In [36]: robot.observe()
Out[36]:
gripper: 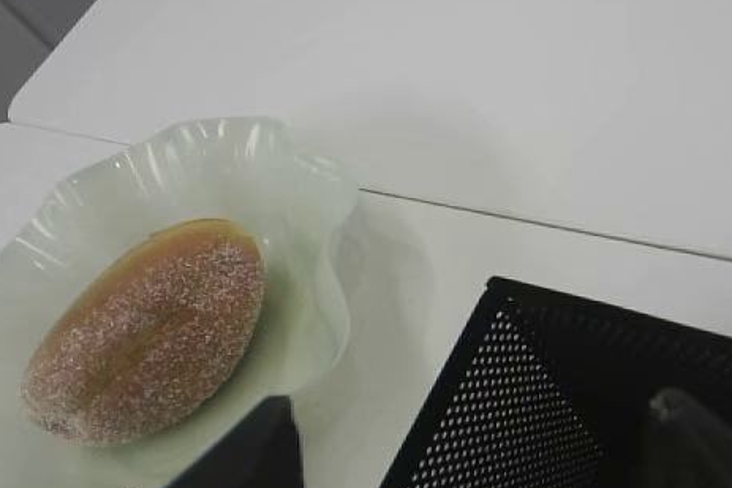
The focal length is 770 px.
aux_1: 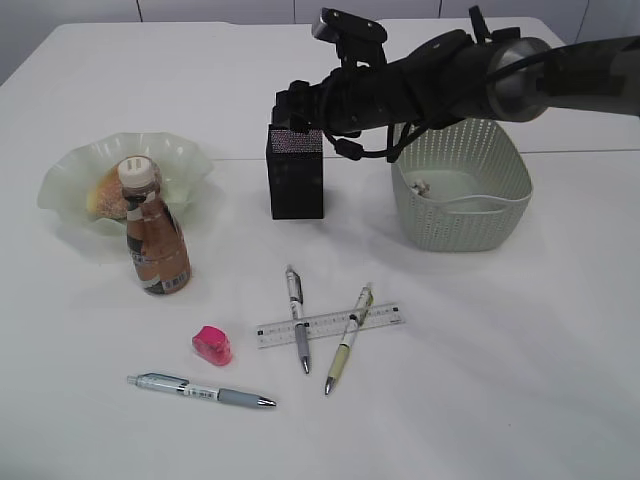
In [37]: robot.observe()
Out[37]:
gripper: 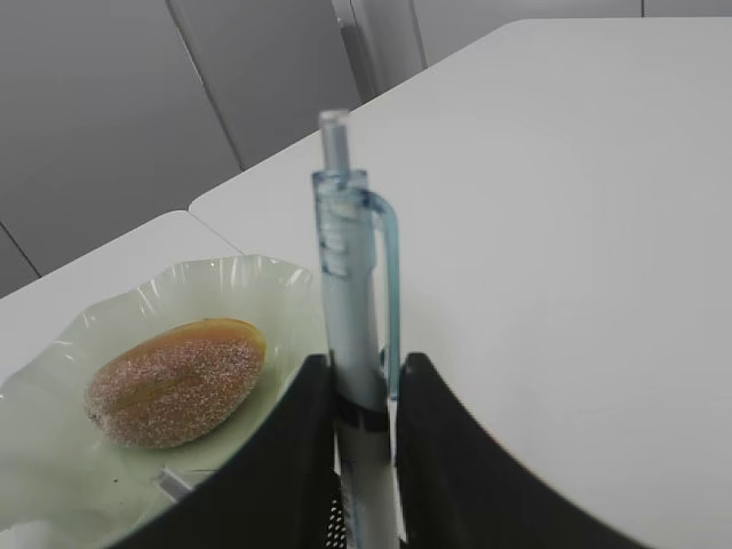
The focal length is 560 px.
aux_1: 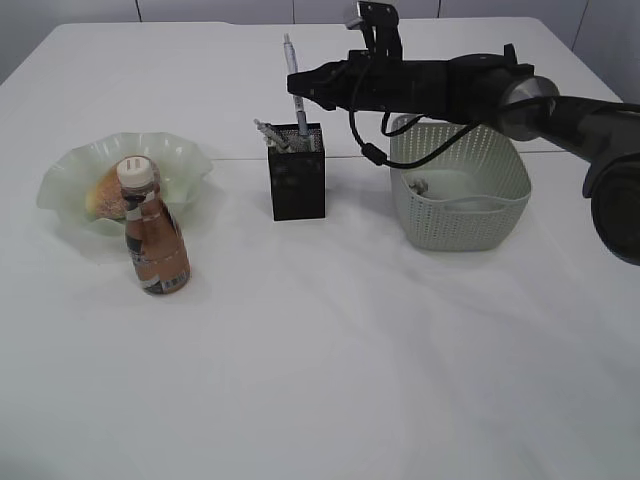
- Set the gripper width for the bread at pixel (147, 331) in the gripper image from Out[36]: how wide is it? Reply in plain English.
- That'd be about 6.4 centimeters.
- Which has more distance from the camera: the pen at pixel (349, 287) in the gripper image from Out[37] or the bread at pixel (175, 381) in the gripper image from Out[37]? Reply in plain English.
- The bread is deeper.
